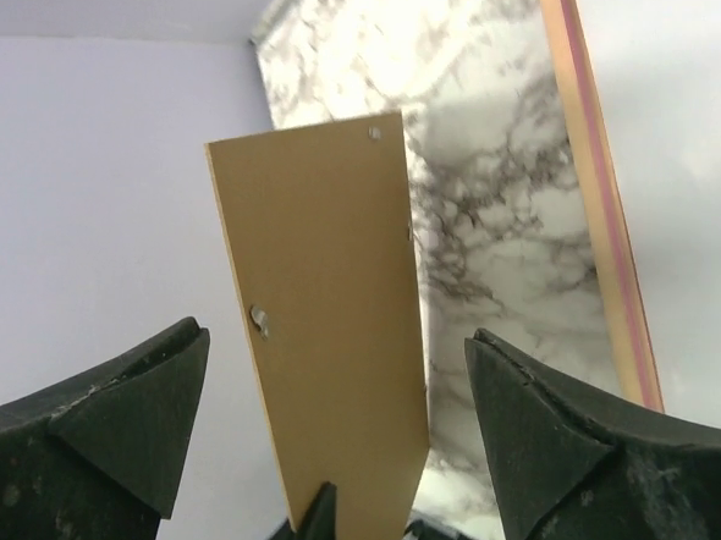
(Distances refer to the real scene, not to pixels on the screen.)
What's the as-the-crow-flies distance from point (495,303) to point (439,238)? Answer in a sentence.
The real-world distance between point (495,303) and point (439,238) is approximately 9.1 cm.
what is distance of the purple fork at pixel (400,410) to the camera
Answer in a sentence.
I can't tell, because I don't see any purple fork.
